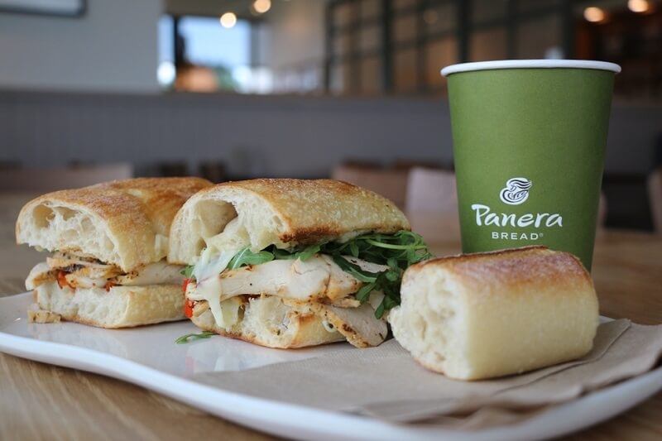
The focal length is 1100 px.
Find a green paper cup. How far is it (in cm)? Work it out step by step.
Pixel: (530, 150)
Edges: (527, 245), (532, 59)
Size in the image = sqrt((532 - 527)^2 + (245 - 59)^2) = 186 px
Actual size ≈ 9.2 cm
Distance from the camera = focal length * actual size / size in the image = 1100 * 9.2 / 186 = 54.4 cm
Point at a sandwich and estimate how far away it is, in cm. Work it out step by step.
Pixel: (293, 261)
Edges: (169, 256), (429, 256)
Size in the image = 429 - 169 = 260 px
Actual size ≈ 12.9 cm
Distance from the camera = focal length * actual size / size in the image = 1100 * 12.9 / 260 = 54.6 cm
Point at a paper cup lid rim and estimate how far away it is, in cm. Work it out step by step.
Pixel: (530, 64)
Edges: (441, 69), (620, 66)
Size in the image = sqrt((620 - 441)^2 + (69 - 66)^2) = 179 px
Actual size ≈ 8.8 cm
Distance from the camera = focal length * actual size / size in the image = 1100 * 8.8 / 179 = 54.1 cm
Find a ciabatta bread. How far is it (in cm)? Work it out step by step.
Pixel: (278, 215)
Edges: (172, 225), (395, 207)
Size in the image = sqrt((395 - 172)^2 + (225 - 207)^2) = 224 px
Actual size ≈ 11.2 cm
Distance from the camera = focal length * actual size / size in the image = 1100 * 11.2 / 224 = 55.0 cm
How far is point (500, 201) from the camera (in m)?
0.550
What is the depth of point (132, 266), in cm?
57.4
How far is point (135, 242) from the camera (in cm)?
57.1
